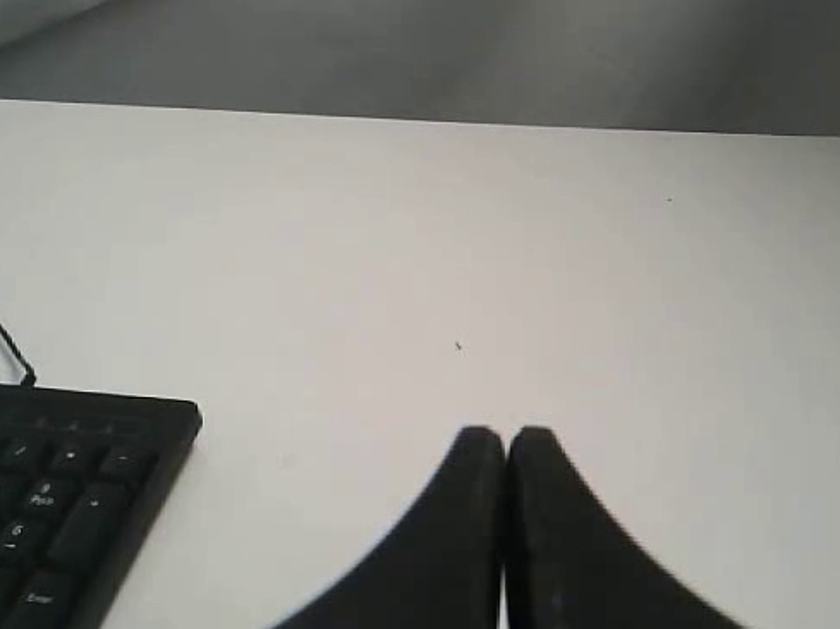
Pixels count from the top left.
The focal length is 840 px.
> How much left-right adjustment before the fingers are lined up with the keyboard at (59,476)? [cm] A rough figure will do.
Roughly 16 cm to the left.
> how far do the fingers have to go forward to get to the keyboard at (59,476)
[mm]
178 mm or so.
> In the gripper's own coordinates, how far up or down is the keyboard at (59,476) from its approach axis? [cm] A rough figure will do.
It's 10 cm down.
